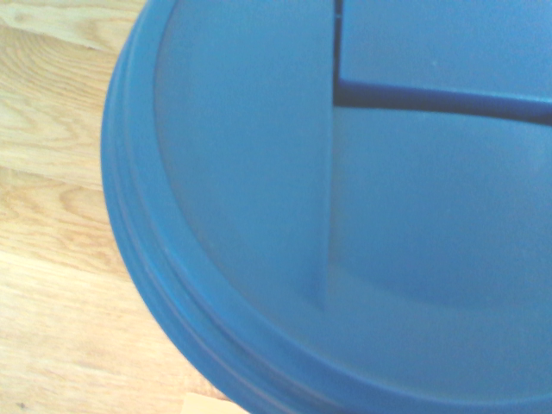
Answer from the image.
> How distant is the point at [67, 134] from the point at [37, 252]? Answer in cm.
7.7
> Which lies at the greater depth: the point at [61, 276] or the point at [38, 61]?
point at [38, 61]
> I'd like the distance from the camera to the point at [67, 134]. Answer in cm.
33.2
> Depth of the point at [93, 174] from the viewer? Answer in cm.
32.4
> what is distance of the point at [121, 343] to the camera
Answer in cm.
28.9
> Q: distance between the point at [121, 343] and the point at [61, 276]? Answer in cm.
5.2
